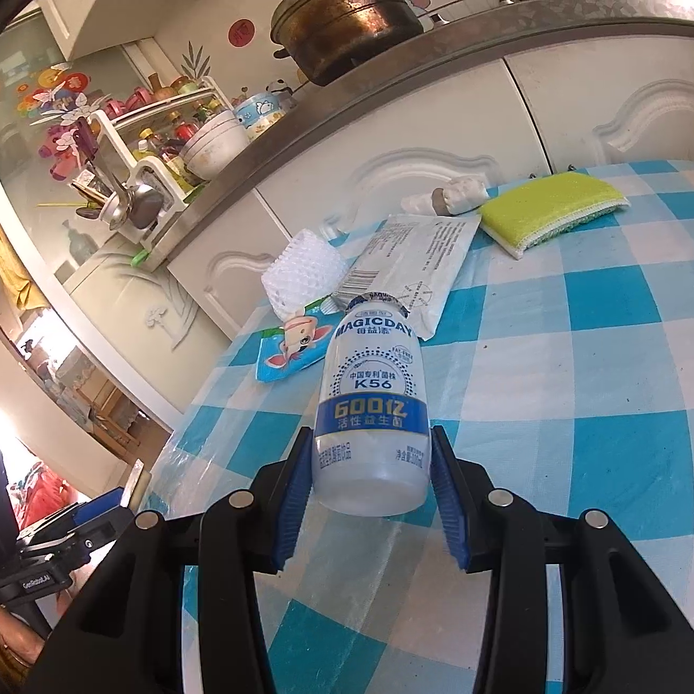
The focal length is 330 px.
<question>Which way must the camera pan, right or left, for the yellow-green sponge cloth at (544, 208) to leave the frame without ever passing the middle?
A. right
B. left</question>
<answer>B</answer>
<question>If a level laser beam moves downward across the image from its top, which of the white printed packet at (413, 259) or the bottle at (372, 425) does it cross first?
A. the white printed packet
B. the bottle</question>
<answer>A</answer>
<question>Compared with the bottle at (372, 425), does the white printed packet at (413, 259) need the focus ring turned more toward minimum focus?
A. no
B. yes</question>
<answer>A</answer>
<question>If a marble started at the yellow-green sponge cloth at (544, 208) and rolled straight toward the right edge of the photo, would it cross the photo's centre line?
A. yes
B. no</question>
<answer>B</answer>
